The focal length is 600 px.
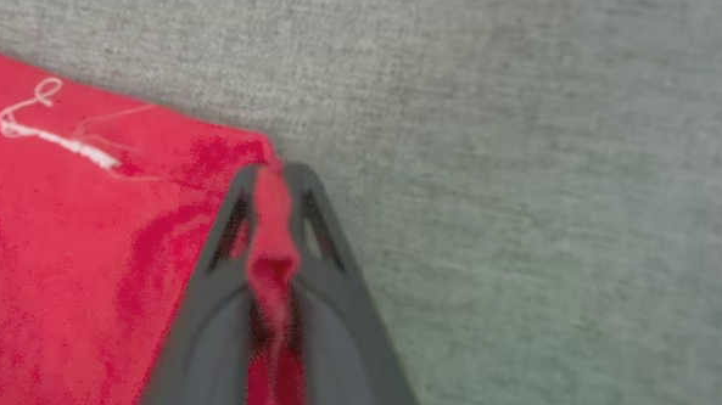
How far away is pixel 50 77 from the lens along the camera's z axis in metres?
0.106

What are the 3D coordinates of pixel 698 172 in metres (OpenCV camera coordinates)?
(0.055, -0.005, 0.106)

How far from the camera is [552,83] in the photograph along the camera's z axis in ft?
0.347

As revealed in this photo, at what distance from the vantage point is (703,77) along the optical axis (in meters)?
0.105

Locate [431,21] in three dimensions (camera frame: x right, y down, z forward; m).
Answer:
(0.012, -0.032, 0.106)

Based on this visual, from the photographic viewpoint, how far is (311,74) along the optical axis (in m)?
0.107

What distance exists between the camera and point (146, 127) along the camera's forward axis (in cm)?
10.4

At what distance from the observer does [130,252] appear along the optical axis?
0.104 m

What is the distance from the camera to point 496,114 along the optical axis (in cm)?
10.6

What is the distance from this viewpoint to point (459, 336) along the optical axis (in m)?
0.109

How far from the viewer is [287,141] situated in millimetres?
108

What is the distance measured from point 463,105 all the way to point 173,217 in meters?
0.055

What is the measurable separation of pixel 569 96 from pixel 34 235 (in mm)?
100

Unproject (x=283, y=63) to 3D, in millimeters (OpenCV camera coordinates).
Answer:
(-14, -26, 107)

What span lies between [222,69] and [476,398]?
0.242ft

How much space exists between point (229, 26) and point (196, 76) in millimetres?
11
